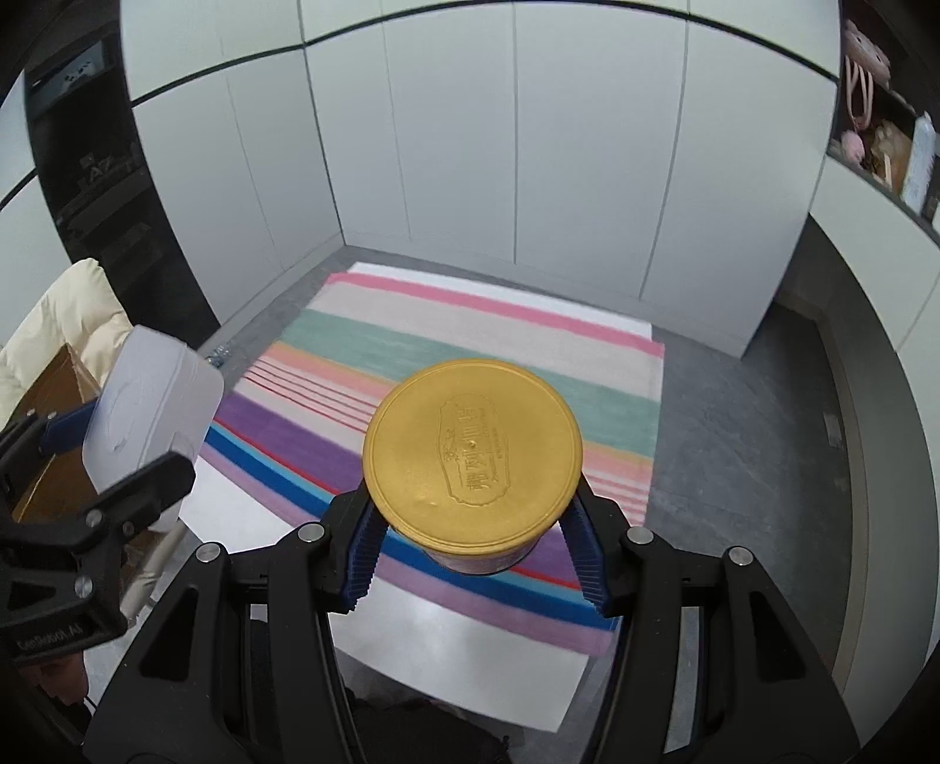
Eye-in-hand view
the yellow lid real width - 2 inches
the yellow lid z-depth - 3 inches
